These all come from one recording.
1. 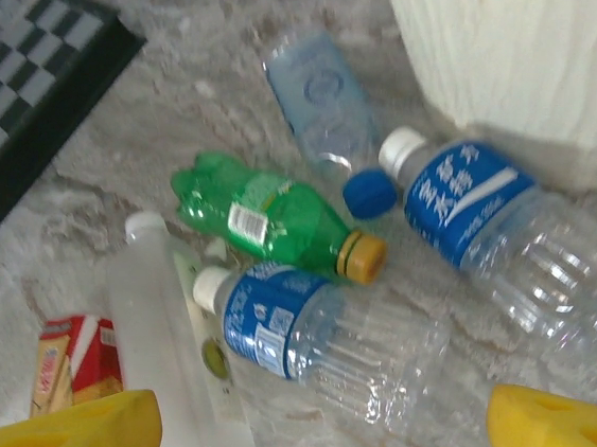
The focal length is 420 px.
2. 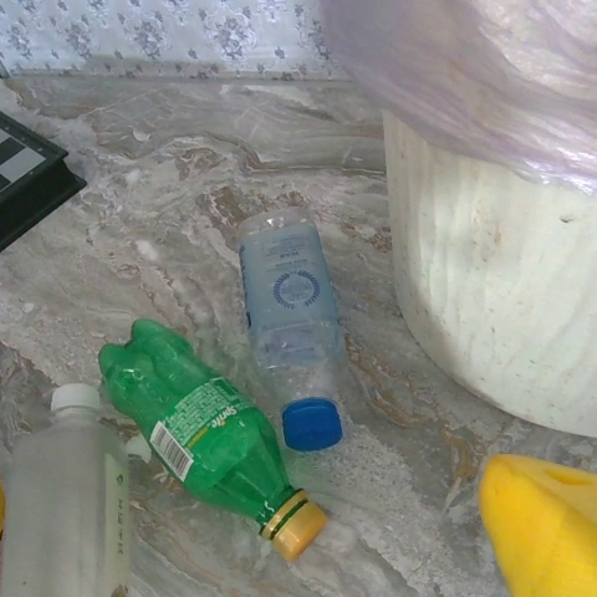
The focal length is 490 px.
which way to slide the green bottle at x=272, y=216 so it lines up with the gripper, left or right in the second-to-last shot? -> right
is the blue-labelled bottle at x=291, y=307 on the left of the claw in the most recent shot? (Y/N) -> N
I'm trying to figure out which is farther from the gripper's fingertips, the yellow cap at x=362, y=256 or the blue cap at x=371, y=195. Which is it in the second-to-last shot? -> the blue cap
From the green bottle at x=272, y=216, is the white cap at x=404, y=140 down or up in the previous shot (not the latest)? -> up
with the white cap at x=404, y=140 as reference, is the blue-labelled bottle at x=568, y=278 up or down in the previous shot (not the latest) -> down
